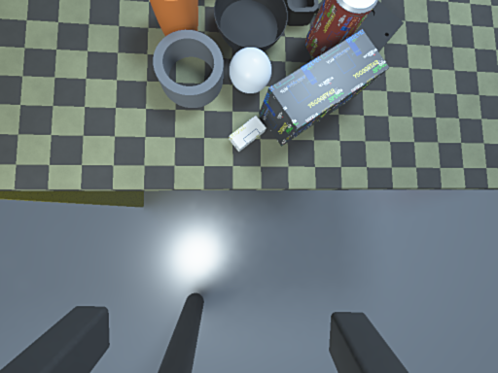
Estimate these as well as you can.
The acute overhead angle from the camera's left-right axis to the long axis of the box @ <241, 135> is 40°.
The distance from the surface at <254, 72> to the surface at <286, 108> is 8 centimetres.
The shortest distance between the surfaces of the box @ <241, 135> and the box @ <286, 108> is 1 centimetre.
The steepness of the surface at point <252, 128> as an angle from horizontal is 0°.
